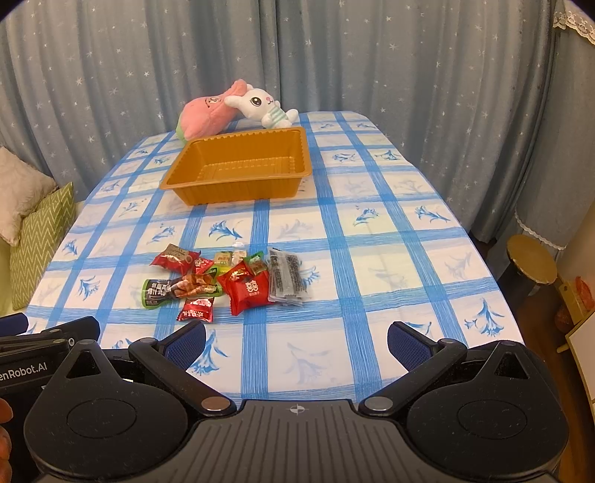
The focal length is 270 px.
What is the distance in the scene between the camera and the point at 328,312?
325 mm

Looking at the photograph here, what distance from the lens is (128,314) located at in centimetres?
33.1

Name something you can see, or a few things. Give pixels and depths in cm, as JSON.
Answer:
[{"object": "empty orange tray", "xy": [238, 193], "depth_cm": 48.0}]

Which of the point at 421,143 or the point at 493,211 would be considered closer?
the point at 421,143

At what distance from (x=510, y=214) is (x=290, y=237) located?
138.0 cm

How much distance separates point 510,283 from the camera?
896 millimetres

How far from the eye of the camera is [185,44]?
0.68m

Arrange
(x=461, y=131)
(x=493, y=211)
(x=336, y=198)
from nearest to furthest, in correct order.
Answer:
(x=336, y=198) < (x=461, y=131) < (x=493, y=211)

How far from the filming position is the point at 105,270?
0.39m

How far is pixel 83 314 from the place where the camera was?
32.8 centimetres

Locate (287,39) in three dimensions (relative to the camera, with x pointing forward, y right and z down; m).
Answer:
(0.709, -0.032, -0.720)

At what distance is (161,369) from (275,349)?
0.24m

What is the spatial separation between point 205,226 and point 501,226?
61.16 inches

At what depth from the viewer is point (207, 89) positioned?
2.788ft

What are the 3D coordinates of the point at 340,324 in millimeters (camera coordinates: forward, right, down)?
(312, 50, 78)

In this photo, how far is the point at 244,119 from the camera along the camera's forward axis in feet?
2.80

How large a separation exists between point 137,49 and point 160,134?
0.36m

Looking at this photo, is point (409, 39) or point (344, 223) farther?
point (409, 39)
